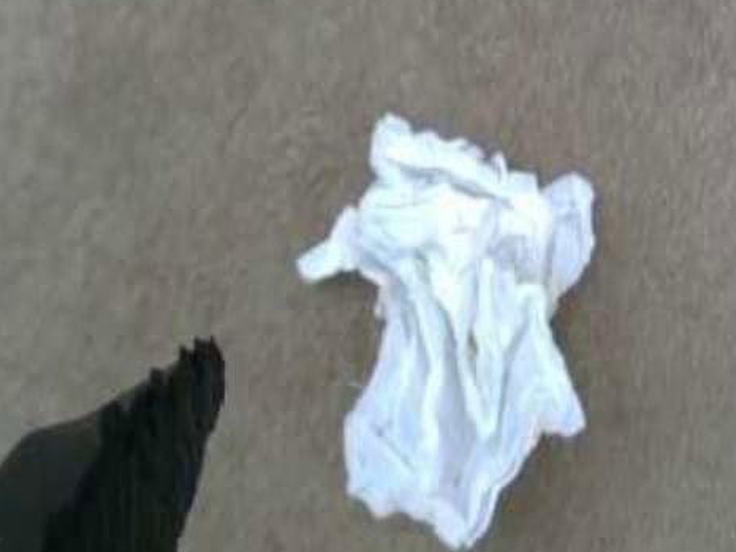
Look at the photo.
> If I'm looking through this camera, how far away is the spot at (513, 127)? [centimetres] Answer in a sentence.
The camera sees the spot at (513, 127) at a depth of 24.2 centimetres.
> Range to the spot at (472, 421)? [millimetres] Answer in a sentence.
In this image, the depth of the spot at (472, 421) is roughly 213 millimetres.
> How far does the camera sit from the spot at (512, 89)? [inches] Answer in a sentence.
The spot at (512, 89) is at a depth of 9.6 inches.
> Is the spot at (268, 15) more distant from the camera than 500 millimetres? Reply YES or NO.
NO
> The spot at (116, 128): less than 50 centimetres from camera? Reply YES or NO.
YES
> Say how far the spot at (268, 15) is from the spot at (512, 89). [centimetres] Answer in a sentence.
The distance of the spot at (268, 15) from the spot at (512, 89) is about 8.9 centimetres.
